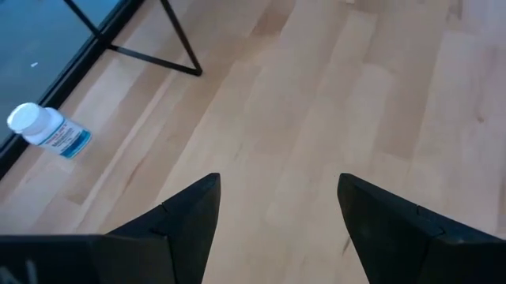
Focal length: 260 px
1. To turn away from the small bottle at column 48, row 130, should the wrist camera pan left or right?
right
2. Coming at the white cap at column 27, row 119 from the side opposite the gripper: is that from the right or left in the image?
left
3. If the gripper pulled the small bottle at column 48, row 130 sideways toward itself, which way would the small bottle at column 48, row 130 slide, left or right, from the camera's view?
right
